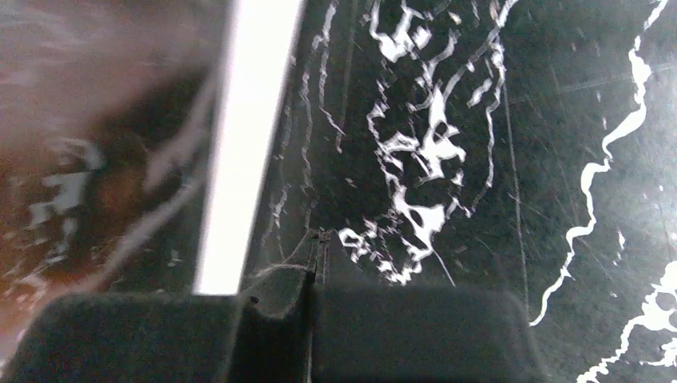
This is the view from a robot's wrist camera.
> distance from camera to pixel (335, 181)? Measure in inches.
7.8 inches
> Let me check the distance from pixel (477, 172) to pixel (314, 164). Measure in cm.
9.4 centimeters
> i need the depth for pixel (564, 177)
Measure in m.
0.128 meters
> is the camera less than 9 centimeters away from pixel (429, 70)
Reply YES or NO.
NO
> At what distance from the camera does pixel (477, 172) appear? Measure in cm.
14.7 centimeters
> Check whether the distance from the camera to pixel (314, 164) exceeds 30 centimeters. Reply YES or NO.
NO
